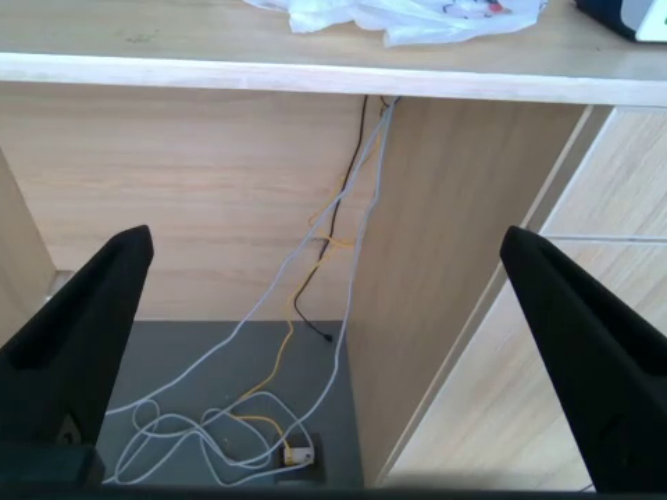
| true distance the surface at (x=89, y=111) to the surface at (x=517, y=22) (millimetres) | 760 |
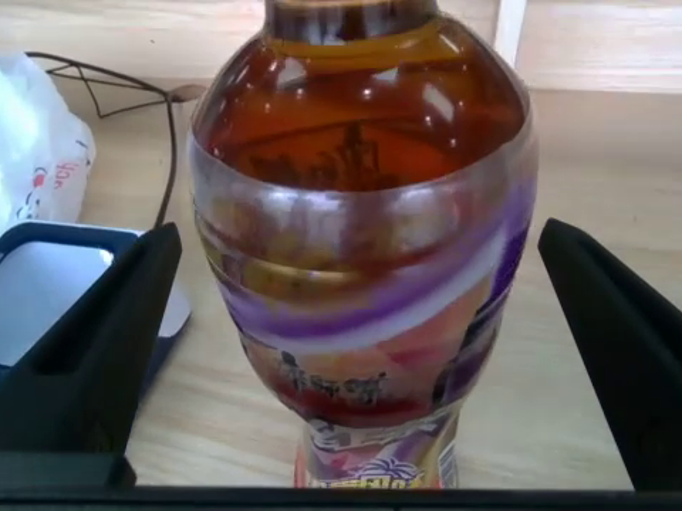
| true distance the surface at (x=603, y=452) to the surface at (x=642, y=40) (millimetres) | 356 |
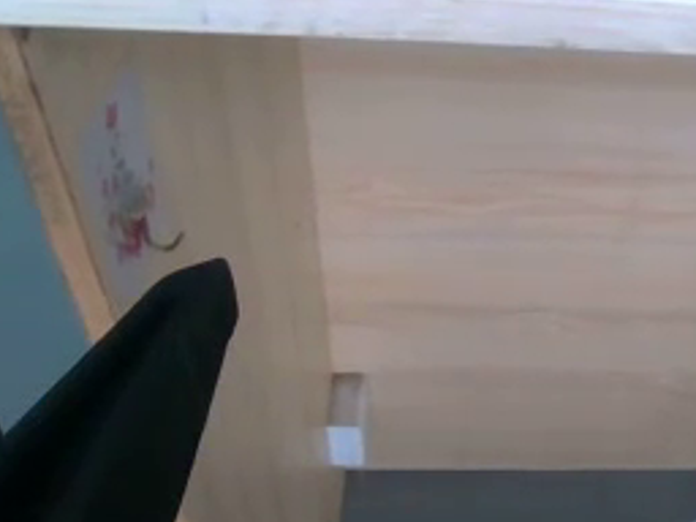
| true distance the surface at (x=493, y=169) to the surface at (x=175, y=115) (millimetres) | 489 |
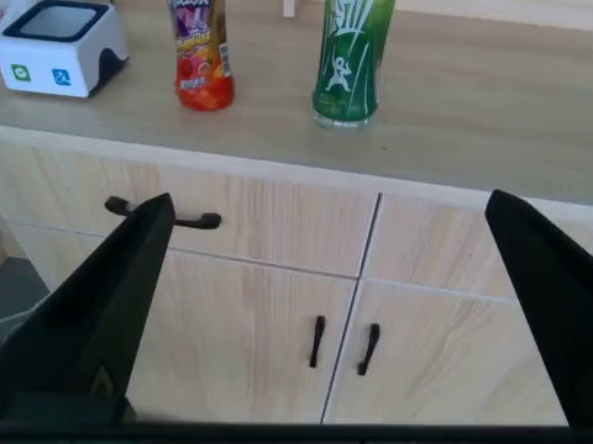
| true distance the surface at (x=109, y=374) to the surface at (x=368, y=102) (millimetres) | 359 |
